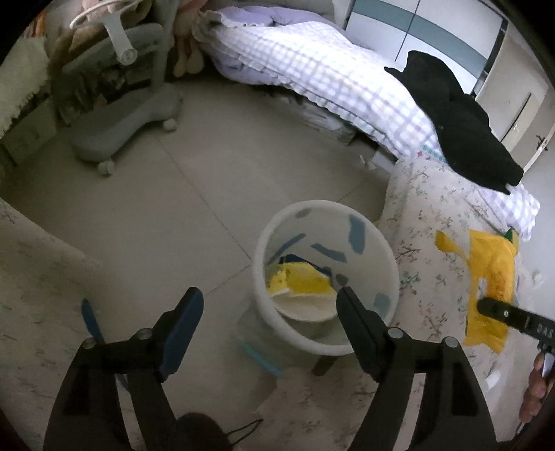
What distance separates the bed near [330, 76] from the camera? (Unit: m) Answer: 0.525
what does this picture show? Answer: A bedroom seen from a gripper camera, with a white patterned bowl or basin by a bed and a robot hand holding a yellow item on the right.
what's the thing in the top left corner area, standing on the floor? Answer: a grey chair base on wheels
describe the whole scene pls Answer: It's a bedroom with a tiled floor, a bed with checkered bedding and a black garment lying on it, and a wheeled chair base at the upper left. A white basin with blue-grey patches sits near the middle with something yellow inside. Dark gripper fingers show at the bottom, and another black gripper on the right is holding something yellow-orange.
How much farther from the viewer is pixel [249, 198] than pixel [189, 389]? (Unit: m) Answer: 0.284
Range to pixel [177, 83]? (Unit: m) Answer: 1.010
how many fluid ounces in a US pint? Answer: 16 fl oz
